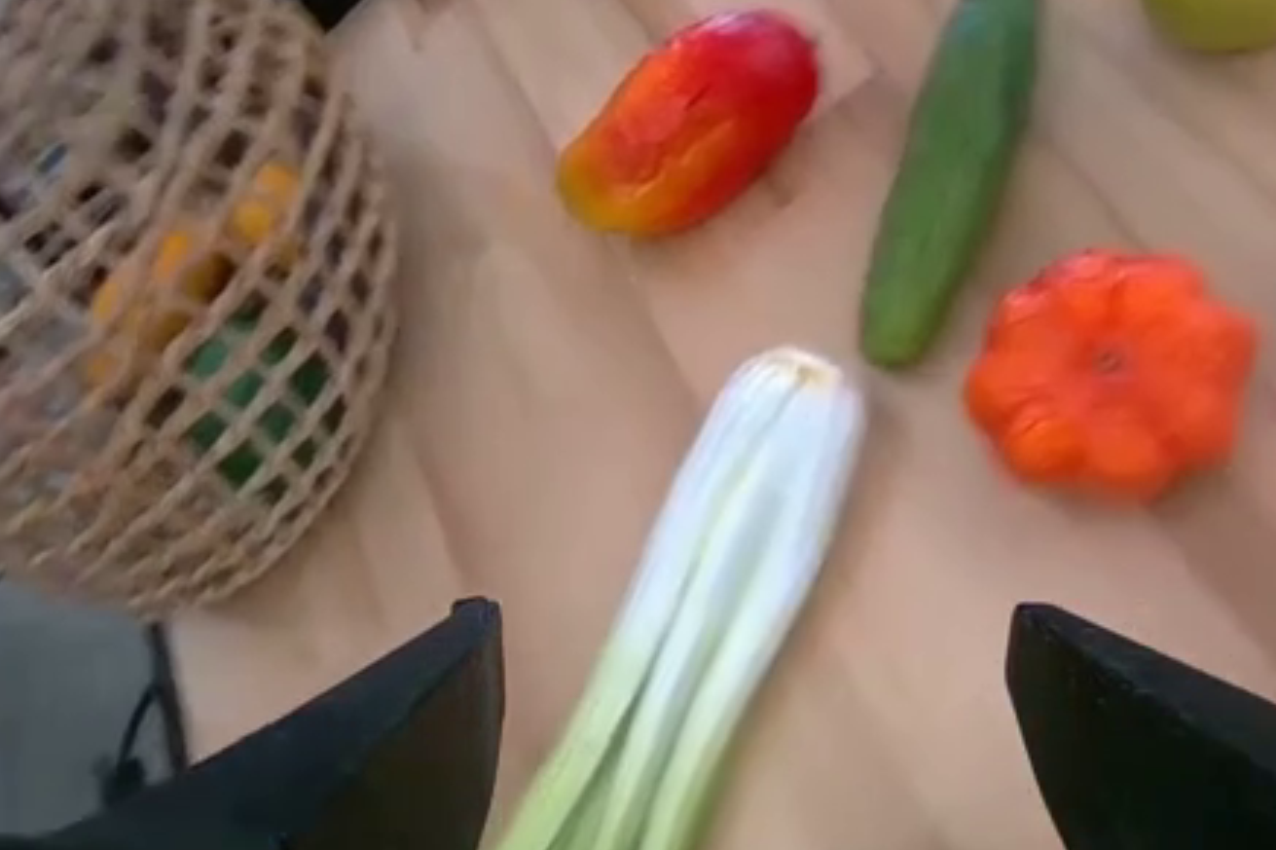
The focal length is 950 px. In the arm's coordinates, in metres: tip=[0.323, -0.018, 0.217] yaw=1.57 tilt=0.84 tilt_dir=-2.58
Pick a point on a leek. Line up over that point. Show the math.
Leek: pixel (690, 617)
Where the gripper would land: (1081, 735)
Offset right in the image ~ -0.117 m
Offset up in the image ~ 0.041 m
Image right, in the arm's axes = (cos(yaw), sin(yaw)) = (cos(1.57), sin(1.57)) = (0.001, 1.000)
Image up, in the arm's axes = (-sin(yaw), cos(yaw)) = (-1.000, 0.001)
Move = offset right * image right + offset up * image up = -0.117 * (0.001, 1.000) + 0.041 * (-1.000, 0.001) = (-0.041, -0.117) m
Target = tip + move = (0.323, -0.018) + (-0.041, -0.117) = (0.282, -0.135) m
Distance to move = sqrt((-0.041)**2 + (-0.117)**2) = 0.124 m
Lined up before the move (within 0.02 m)? 0.124 >= 0.02, so no
